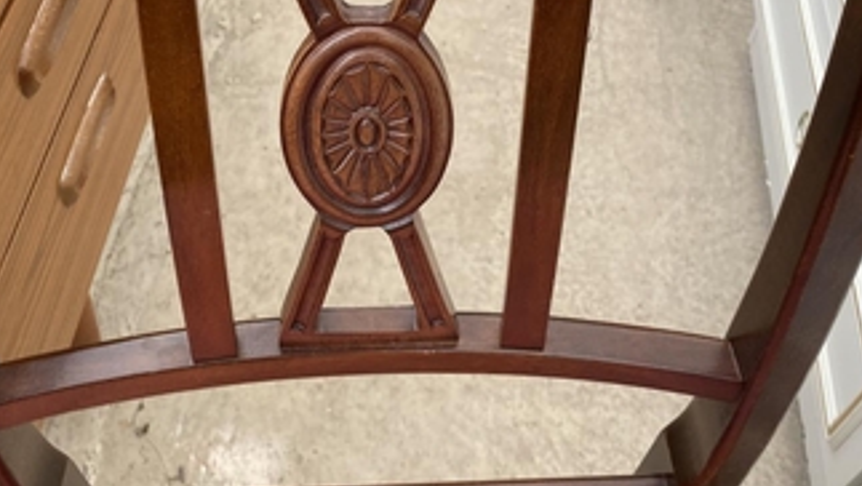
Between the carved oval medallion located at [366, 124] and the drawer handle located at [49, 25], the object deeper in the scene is the drawer handle.
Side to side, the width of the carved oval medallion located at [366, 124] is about 8 cm.
